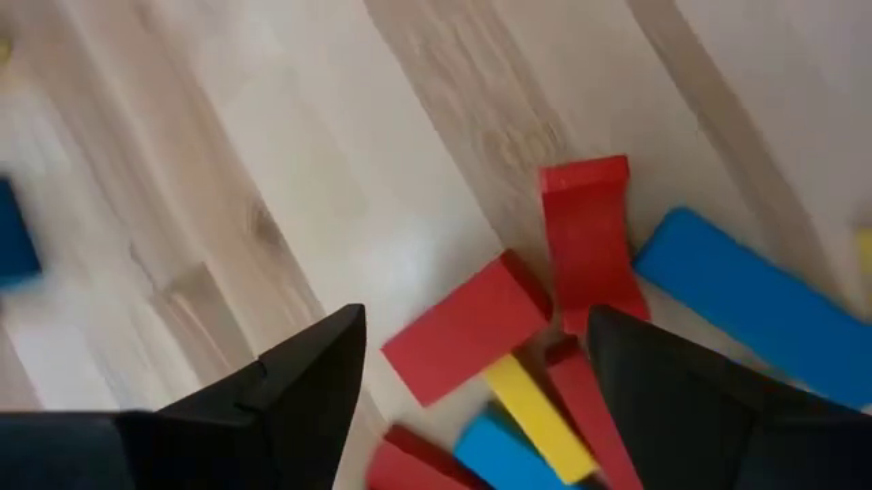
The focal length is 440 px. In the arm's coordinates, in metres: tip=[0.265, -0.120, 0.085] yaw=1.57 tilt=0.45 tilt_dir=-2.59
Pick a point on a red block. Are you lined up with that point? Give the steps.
Red block: pixel (495, 311)
Where the gripper would land: (505, 306)
Offset right in the picture ≈ -0.004 m
Offset up in the picture ≈ -0.002 m
Picture right, in the arm's axes = (cos(yaw), sin(yaw)) = (cos(1.57), sin(1.57)) = (0.001, 1.000)
Picture up, in the arm's axes = (-sin(yaw), cos(yaw)) = (-1.000, 0.001)
Move = offset right * picture right + offset up * picture up = -0.004 * (0.001, 1.000) + (-0.002) * (-1.000, 0.001) = (0.002, -0.004) m
Target = tip + move = (0.265, -0.120) + (0.002, -0.004) = (0.267, -0.124) m
Length of the move = sqrt(0.002^2 + (-0.004)^2) = 0.004 m
Lined up (within 0.02 m)? 0.004 < 0.02, so yes
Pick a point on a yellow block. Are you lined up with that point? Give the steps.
Yellow block: pixel (549, 433)
Where the gripper would land: (505, 306)
Offset right in the picture ≈ 0.016 m
Offset up in the picture ≈ -0.051 m
Picture right, in the arm's axes = (cos(yaw), sin(yaw)) = (cos(1.57), sin(1.57)) = (0.001, 1.000)
Picture up, in the arm's axes = (-sin(yaw), cos(yaw)) = (-1.000, 0.001)
Move = offset right * picture right + offset up * picture up = 0.016 * (0.001, 1.000) + (-0.051) * (-1.000, 0.001) = (0.051, 0.016) m
Target = tip + move = (0.265, -0.120) + (0.051, 0.016) = (0.316, -0.104) m
Length of the move = sqrt(0.051^2 + 0.016^2) = 0.053 m
Lined up (within 0.02 m)? 0.053 >= 0.02, so no
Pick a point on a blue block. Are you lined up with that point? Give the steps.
Blue block: pixel (755, 301)
Where the gripper would land: (505, 306)
Offset right in the picture ≈ 0.090 m
Offset up in the picture ≈ 0.002 m
Picture right, in the arm's axes = (cos(yaw), sin(yaw)) = (cos(1.57), sin(1.57)) = (0.001, 1.000)
Picture up, in the arm's axes = (-sin(yaw), cos(yaw)) = (-1.000, 0.001)
Move = offset right * picture right + offset up * picture up = 0.090 * (0.001, 1.000) + 0.002 * (-1.000, 0.001) = (-0.002, 0.090) m
Target = tip + move = (0.265, -0.120) + (-0.002, 0.090) = (0.263, -0.030) m
Length of the move = sqrt((-0.002)^2 + 0.090^2) = 0.090 m
Lined up (within 0.02 m)? 0.090 >= 0.02, so no
